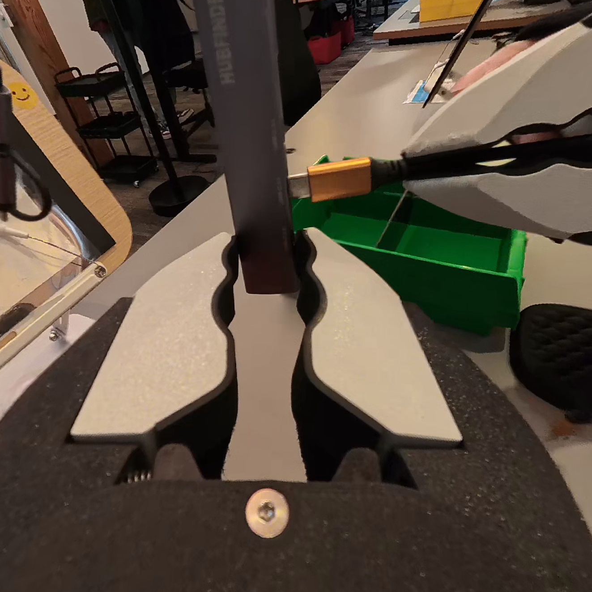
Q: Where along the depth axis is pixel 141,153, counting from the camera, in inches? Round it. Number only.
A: 113
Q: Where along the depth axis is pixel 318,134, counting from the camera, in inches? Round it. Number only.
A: 38
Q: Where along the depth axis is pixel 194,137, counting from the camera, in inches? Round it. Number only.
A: 116
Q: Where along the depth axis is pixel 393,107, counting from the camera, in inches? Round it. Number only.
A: 41
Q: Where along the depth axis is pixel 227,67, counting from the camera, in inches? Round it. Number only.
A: 4
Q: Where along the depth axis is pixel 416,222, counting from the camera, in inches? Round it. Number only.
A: 23
